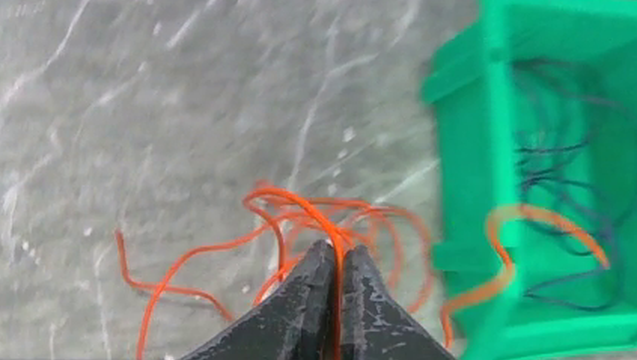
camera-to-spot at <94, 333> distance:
12.1 inches.
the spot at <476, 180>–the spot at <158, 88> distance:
6.4 inches.
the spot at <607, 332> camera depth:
12.9 inches.
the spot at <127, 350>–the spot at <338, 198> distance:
4.9 inches.
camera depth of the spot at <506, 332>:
12.1 inches.
